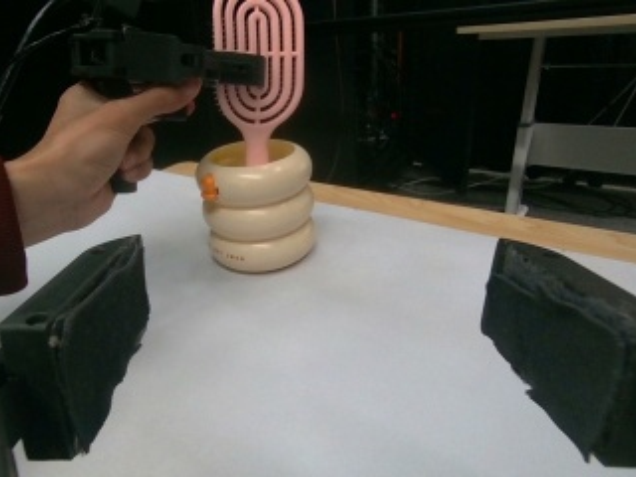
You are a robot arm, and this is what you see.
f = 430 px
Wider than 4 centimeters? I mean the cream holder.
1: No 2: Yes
2

